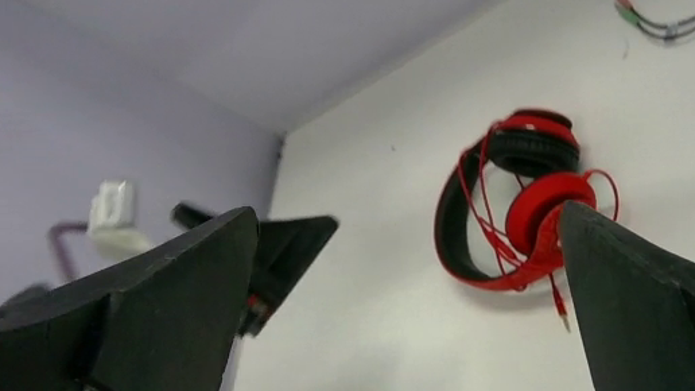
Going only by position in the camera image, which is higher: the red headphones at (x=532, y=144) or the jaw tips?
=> The red headphones at (x=532, y=144)
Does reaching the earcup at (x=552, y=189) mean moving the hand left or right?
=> Right
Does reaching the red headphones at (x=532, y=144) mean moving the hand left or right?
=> Right
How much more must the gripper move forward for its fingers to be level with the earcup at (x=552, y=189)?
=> ~0.178 m
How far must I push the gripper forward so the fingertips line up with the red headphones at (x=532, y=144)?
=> ~0.231 m
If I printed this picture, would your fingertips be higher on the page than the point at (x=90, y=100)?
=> No
